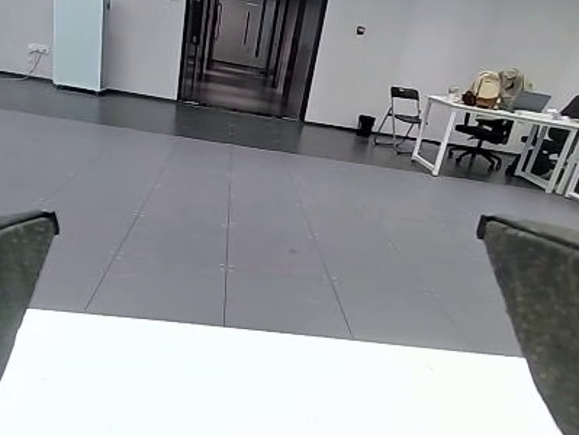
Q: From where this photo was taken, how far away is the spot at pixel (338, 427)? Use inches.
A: Roughly 13.4 in.
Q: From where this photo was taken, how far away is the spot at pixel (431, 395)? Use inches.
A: Roughly 15.5 in.
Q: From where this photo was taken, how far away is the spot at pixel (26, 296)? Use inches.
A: Roughly 3.3 in.
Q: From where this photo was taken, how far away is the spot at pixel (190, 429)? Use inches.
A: Roughly 12.2 in.
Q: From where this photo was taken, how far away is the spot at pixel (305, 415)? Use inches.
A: Roughly 13.5 in.
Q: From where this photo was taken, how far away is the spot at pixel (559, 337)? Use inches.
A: Roughly 2.9 in.
